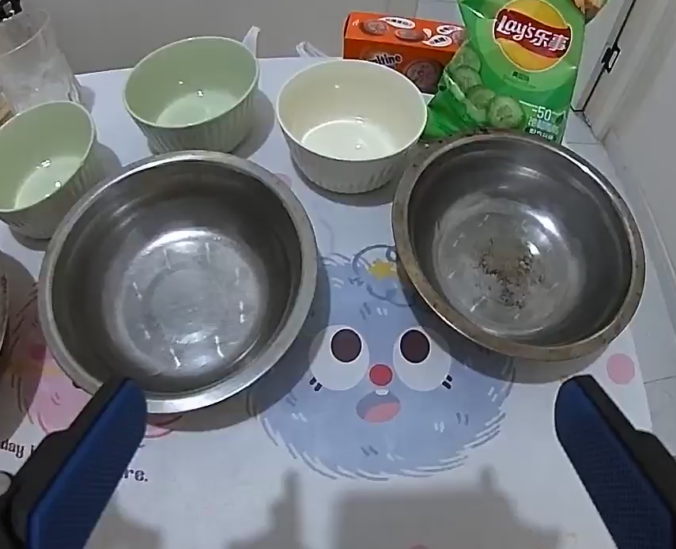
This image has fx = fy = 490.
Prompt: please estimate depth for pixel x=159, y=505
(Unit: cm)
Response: 26.0 centimetres.

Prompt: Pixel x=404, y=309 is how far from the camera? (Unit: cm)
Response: 32.7 centimetres.

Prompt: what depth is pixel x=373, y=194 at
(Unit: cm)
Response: 37.2 centimetres.

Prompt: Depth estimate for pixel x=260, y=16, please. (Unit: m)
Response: 0.942 metres.

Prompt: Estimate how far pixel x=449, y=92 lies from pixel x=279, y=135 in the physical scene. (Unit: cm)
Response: 14.6 centimetres.

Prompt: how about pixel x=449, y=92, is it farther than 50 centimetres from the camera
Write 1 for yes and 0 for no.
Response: 0

